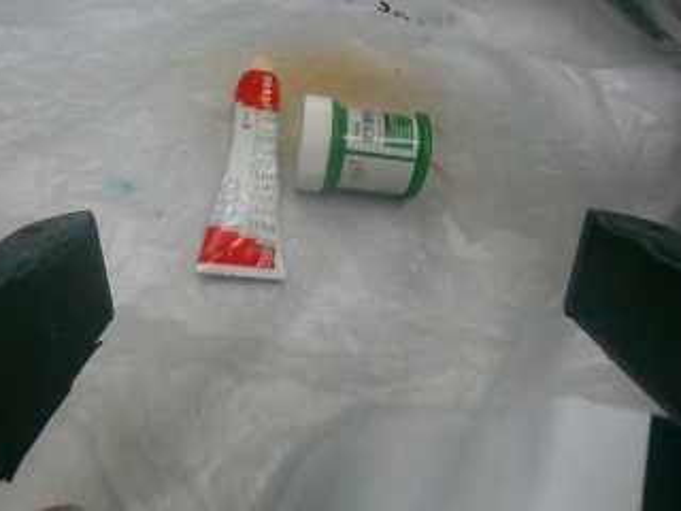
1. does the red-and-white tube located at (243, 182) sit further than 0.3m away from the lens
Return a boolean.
False
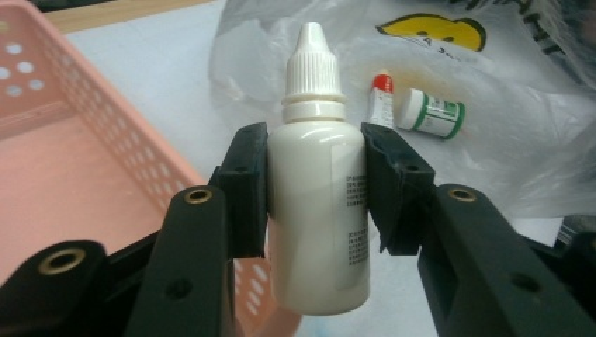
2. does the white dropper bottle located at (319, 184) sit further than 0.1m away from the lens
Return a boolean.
False
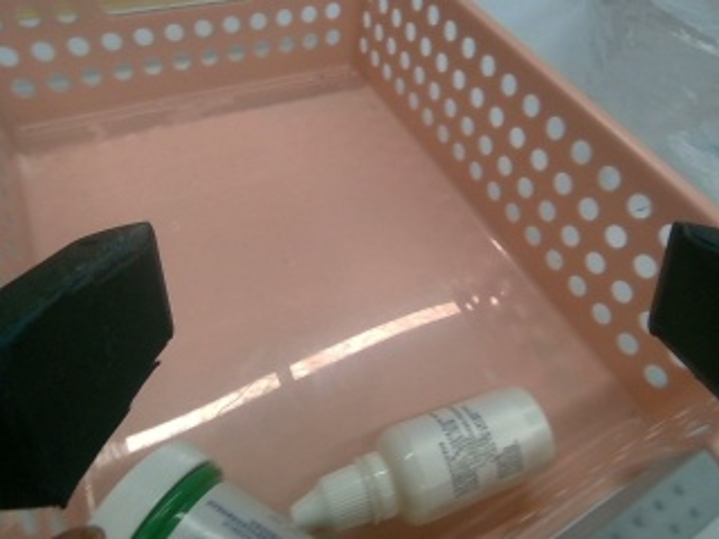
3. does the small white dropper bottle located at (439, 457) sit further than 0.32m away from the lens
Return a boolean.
False
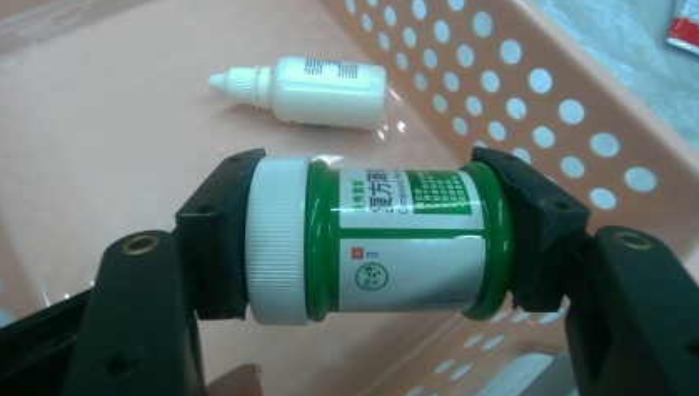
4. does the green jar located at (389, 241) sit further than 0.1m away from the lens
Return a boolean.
False
